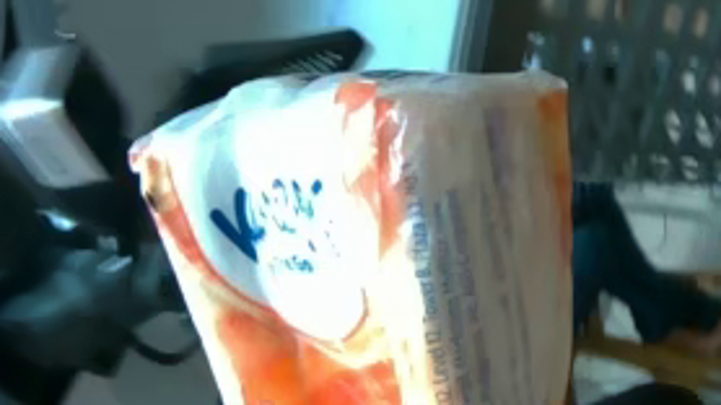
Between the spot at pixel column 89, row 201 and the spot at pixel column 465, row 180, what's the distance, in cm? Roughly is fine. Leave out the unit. 30
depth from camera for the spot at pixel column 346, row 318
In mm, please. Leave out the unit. 94
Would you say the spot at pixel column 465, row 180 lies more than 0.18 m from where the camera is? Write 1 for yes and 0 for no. 0
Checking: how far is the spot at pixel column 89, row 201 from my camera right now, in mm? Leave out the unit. 353
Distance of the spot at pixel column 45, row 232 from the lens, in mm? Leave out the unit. 404
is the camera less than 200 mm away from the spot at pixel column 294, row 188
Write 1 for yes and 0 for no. 1
